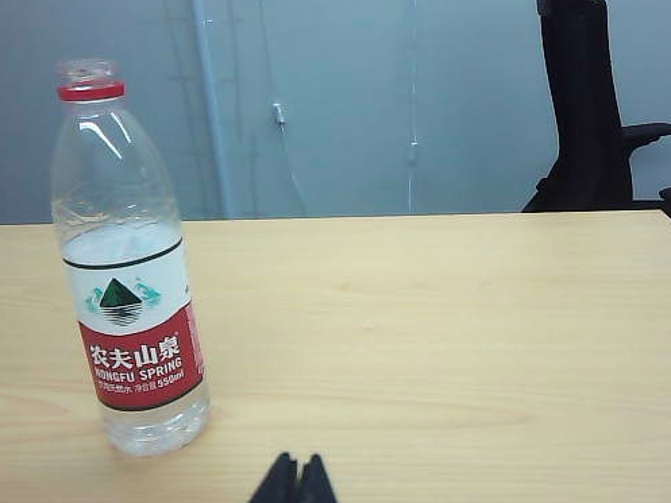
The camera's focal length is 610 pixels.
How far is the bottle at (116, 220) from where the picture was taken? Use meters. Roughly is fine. 0.32
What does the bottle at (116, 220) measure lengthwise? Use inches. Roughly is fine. 9
